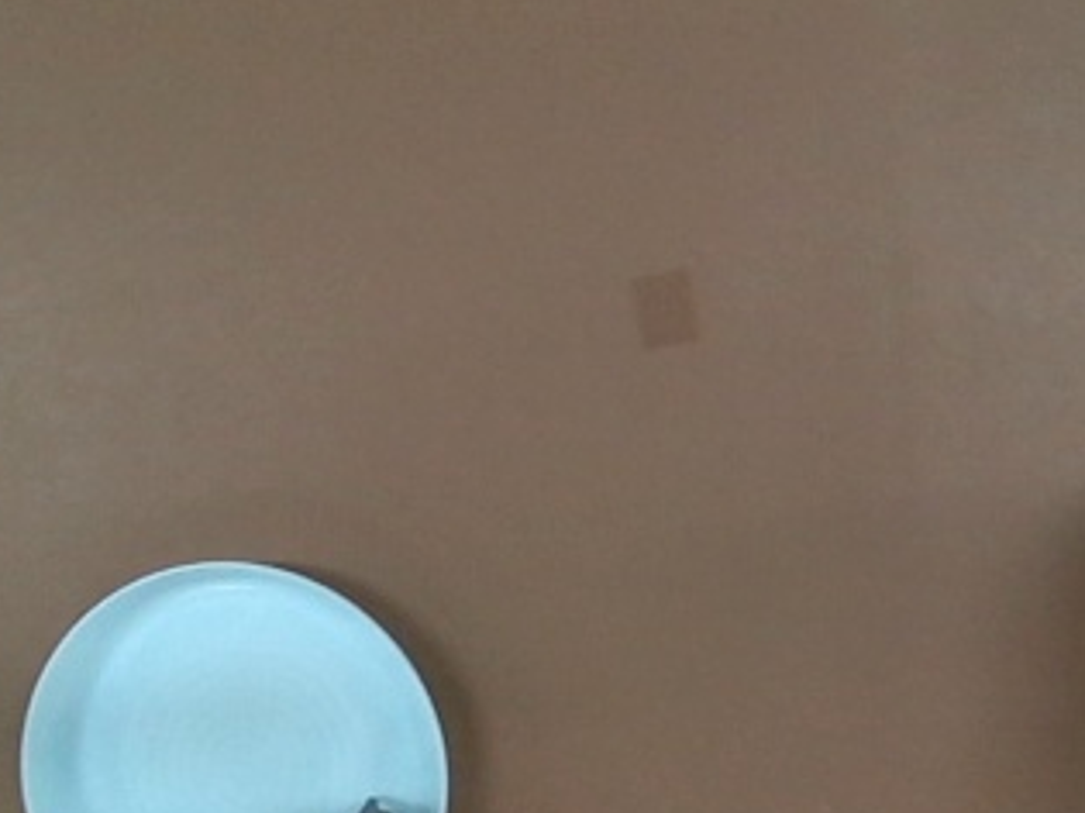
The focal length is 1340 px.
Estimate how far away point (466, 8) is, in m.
0.543
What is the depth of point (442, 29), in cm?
54.4
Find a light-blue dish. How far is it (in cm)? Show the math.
Position in the image: (222, 707)
Edge pixels: (22, 775), (446, 775)
Apparent span = 446 − 22 = 424 px
Actual span ≈ 18.4 cm
Distance = focal length × actual span ÷ apparent span = 1340 × 18.4 ÷ 424 = 58.2 cm
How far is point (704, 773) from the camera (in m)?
0.569
